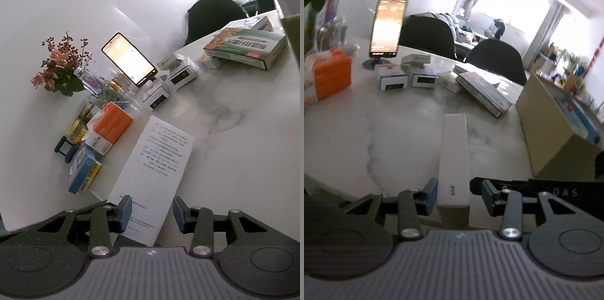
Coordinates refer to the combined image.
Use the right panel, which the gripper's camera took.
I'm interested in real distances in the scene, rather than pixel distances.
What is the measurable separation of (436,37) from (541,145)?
105.0 centimetres

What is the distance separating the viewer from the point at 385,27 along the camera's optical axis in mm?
294

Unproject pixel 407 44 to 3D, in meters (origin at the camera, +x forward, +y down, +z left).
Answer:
(1.007, -0.731, 0.329)

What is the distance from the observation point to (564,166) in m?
0.242

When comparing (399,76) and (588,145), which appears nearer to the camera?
(588,145)

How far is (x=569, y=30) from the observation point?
2.722 metres

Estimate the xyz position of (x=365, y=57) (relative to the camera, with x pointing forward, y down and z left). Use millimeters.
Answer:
(392, -260, 257)

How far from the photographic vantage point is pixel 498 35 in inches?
136.37

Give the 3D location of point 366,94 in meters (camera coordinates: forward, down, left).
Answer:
(0.286, -0.104, 0.169)

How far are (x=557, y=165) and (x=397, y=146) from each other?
9.82 inches

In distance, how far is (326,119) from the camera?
0.708ft

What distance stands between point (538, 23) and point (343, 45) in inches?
193.99

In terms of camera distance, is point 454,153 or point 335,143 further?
point 335,143

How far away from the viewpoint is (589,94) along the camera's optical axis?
7.018 ft

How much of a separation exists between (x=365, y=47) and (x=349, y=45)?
0.279 ft

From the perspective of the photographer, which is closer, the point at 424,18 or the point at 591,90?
the point at 424,18

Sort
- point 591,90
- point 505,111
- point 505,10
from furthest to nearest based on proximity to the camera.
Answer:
point 505,10
point 591,90
point 505,111

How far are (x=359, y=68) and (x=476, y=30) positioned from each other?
4.451m

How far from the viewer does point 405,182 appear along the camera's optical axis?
7.89 inches

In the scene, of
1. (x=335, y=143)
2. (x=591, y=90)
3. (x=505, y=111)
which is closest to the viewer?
(x=335, y=143)

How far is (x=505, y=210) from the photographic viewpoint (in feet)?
0.257

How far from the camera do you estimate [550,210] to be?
0.071 m

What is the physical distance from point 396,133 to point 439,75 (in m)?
0.209
